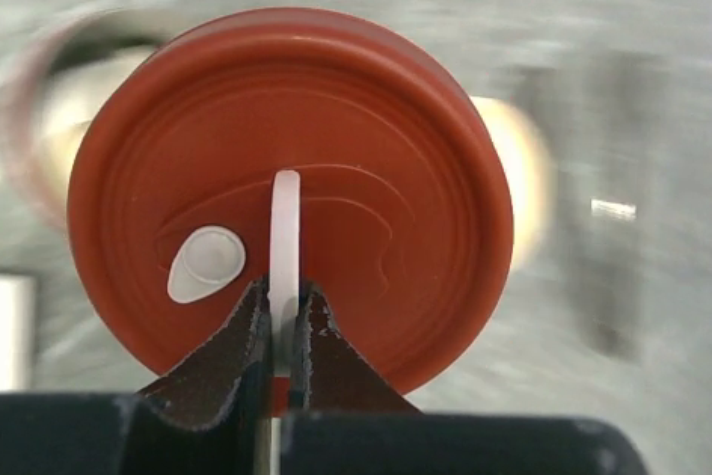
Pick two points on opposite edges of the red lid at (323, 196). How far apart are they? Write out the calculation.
True size ≈ 10.6 cm
Opposite edges: (73, 178), (510, 211)
Size in pixels = √((510 − 73)² + (211 − 178)²) = 438 px
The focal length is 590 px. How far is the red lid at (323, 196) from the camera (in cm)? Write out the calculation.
Depth = focal length × true size / size in pixels = 590 × 10.6 / 438 = 14.3 cm
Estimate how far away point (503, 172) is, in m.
0.146
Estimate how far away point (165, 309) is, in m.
0.154
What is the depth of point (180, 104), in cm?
13.3
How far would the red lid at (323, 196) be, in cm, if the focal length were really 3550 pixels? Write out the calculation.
Depth = focal length × true size / size in pixels = 3550 × 10.6 / 438 = 85.9 cm
